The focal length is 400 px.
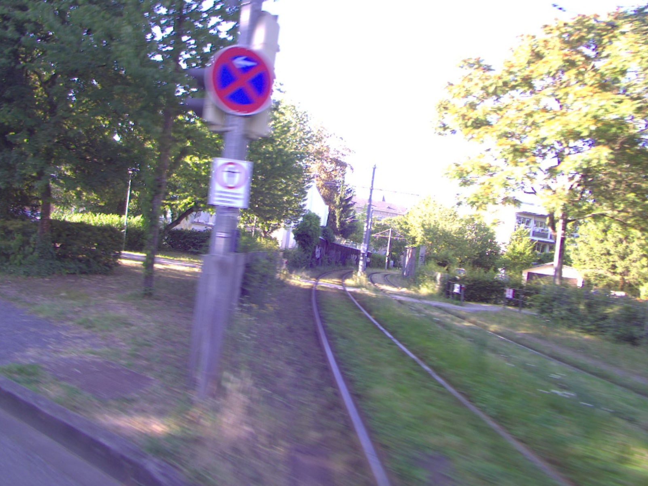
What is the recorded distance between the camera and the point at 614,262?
1481 inches

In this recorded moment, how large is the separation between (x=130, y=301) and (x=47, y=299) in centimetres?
128

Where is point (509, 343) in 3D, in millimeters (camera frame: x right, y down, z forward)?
(4203, 2208, 9149)

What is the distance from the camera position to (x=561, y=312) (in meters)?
13.8

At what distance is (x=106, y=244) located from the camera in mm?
10876

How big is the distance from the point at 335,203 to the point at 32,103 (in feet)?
160

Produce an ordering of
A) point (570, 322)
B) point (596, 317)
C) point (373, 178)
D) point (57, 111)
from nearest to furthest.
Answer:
point (57, 111) → point (596, 317) → point (570, 322) → point (373, 178)

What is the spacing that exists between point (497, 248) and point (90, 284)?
151 feet

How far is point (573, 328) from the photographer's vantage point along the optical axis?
12.7 meters

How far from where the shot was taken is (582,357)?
8.33 meters

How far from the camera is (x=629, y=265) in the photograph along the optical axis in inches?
1430

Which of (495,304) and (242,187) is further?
(495,304)

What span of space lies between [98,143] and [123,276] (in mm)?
3528

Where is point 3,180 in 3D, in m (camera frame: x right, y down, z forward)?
(-6.70, -1.26, 8.19)

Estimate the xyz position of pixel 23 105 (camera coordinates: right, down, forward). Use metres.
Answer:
(-6.37, -2.81, 8.38)

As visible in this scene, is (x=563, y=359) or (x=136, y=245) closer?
(x=563, y=359)

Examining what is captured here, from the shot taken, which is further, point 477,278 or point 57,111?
point 477,278

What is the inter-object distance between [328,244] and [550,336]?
3402 cm

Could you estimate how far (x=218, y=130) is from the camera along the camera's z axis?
363 cm

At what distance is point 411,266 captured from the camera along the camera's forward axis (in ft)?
106

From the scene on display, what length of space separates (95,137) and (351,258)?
175 ft

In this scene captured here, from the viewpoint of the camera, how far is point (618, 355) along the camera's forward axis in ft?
29.6

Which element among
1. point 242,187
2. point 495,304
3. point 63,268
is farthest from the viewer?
point 495,304
